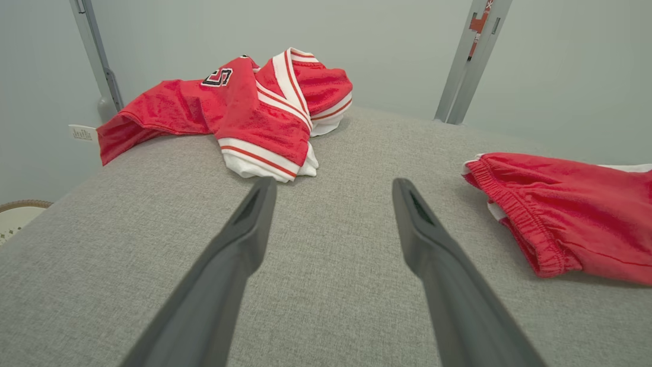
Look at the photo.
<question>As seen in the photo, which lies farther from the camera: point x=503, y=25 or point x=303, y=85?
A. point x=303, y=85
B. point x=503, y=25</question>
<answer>B. point x=503, y=25</answer>
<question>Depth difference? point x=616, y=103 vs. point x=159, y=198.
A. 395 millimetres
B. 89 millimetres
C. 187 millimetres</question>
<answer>A. 395 millimetres</answer>
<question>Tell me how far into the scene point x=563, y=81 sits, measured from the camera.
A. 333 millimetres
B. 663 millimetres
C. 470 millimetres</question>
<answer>B. 663 millimetres</answer>
